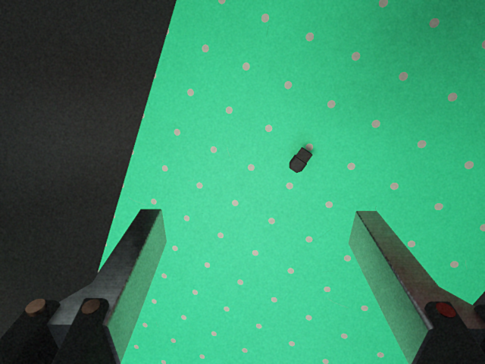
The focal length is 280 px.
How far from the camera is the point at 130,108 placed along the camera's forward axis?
1251mm

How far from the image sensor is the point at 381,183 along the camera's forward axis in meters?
0.358

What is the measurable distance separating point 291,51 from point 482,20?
0.199 meters

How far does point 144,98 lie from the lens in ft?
4.022

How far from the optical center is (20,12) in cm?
124.9

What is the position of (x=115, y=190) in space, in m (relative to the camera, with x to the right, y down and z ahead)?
(-0.628, 0.043, 1.380)

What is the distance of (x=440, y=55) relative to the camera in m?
0.310

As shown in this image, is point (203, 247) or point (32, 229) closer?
point (203, 247)

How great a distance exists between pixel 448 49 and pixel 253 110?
0.745 ft

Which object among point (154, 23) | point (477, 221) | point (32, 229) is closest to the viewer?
point (477, 221)

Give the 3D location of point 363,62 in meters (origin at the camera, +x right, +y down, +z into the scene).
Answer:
(0.143, -0.139, 0.328)

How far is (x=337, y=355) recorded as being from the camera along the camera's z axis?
0.437m

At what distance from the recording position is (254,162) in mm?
387

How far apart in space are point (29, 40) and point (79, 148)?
0.518m

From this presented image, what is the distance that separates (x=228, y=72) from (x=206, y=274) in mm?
307

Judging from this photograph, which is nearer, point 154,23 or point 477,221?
point 477,221

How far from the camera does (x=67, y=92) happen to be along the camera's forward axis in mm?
1300
